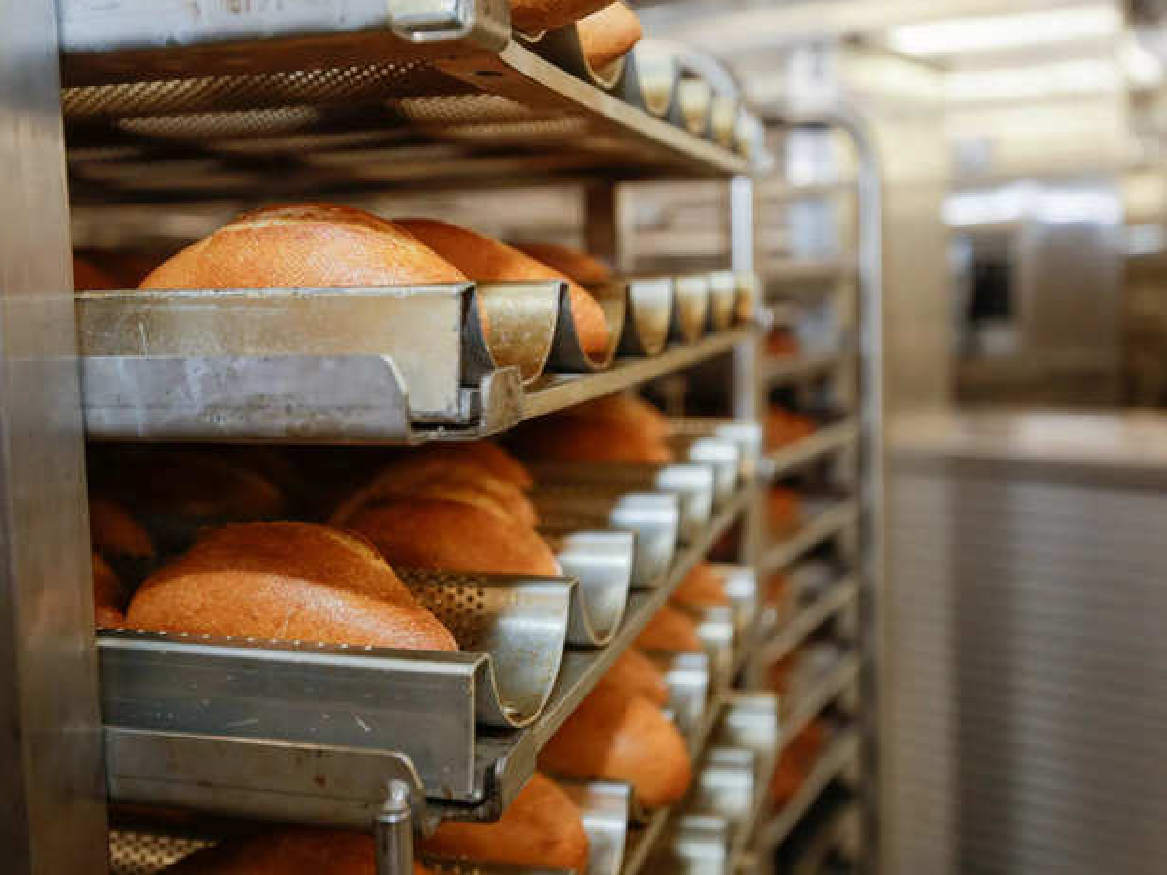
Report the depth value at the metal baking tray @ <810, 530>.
Roughly 279 centimeters from the viewpoint.
